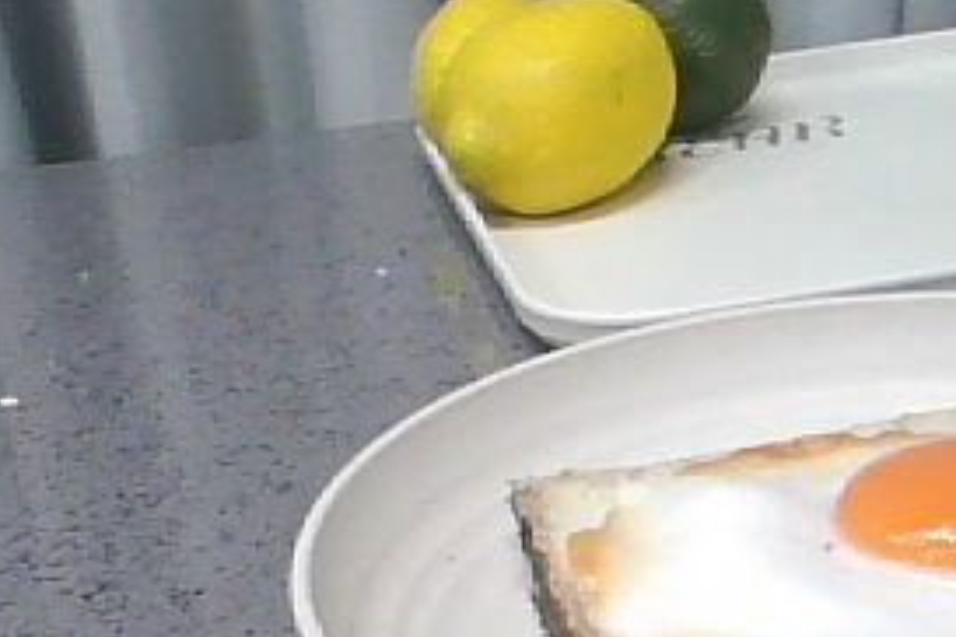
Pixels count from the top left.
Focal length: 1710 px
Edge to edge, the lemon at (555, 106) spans 0.077 m.
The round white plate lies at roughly 0.294 m from the camera.
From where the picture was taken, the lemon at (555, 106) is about 0.499 m away.
